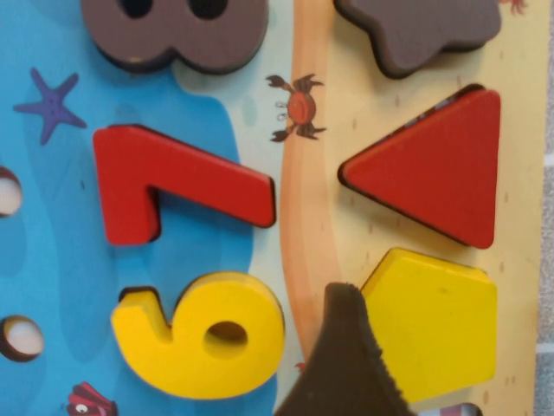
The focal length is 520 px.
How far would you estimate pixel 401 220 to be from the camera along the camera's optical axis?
0.123m

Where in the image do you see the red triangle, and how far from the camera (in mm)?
(433, 169), 115 mm

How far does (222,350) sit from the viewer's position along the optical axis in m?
0.127

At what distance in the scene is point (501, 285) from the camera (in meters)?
0.127

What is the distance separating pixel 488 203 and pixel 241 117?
0.058 metres

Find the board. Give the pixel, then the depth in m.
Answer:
(312, 225), 0.123 m

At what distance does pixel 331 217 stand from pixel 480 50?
48 millimetres

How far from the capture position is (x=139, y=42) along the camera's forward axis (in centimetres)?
11.0

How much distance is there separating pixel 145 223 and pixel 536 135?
90mm

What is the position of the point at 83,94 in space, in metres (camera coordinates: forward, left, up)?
(0.121, 0.044, 0.027)

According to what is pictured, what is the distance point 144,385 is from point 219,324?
0.026 metres

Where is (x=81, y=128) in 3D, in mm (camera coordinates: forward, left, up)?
(122, 45, 20)

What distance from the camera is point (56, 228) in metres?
0.128

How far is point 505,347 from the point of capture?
0.131m

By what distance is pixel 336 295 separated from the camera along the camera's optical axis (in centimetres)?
10.7

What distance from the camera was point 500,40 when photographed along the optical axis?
115 millimetres
